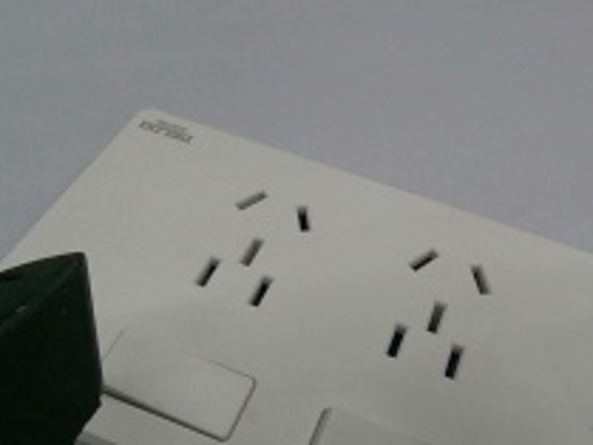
Along the viewing direction, how far away is point [446, 94]? Reply in plain English.
Answer: Point [446, 94] appears at a camera distance of 22.3 cm.
At what distance from the camera does the power strip at [390, 398] appear? Reply in plain English.
Answer: Seen from the camera, the power strip at [390, 398] lies at a depth of 12.0 cm.
What is the distance between the camera and point [185, 4]? Reply in plain English.
Answer: Looking through the camera, point [185, 4] is about 25.4 cm away.
I'd like the distance from the camera to point [305, 38]. Reply in plain English.
Answer: Seen from the camera, point [305, 38] lies at a depth of 24.2 cm.
What depth would a depth sensor at the camera report for point [208, 77]? Reply in plain English.
Answer: The depth of point [208, 77] is 22.5 cm.
Depth check: is point [109, 89] in front of point [177, 412] from the camera's point of view?
Answer: no
